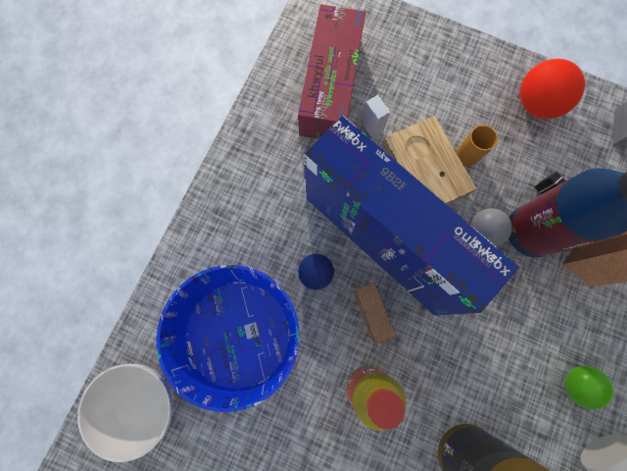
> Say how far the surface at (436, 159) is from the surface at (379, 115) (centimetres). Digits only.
8
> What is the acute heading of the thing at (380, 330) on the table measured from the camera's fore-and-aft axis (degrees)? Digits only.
22
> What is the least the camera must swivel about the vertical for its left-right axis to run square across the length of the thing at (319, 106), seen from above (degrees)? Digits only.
9
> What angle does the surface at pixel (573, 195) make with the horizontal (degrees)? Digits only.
62
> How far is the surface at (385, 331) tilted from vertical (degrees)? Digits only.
90
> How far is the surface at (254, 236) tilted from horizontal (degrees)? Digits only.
0
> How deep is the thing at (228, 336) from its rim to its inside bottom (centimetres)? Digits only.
6
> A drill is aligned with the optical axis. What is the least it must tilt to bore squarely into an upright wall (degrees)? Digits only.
78
